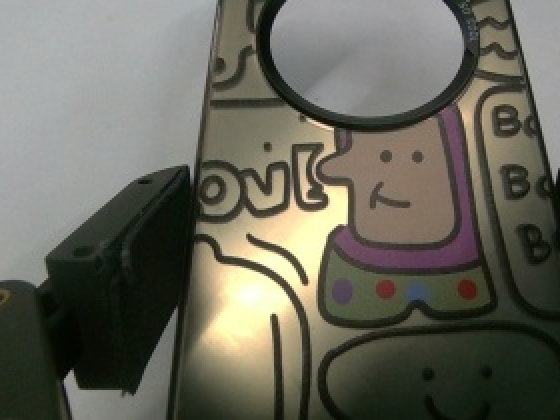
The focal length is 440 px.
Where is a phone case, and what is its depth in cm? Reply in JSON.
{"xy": [381, 309], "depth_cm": 7.5}
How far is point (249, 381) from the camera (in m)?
0.071
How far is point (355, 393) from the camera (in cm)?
7.0
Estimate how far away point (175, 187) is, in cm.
8.3
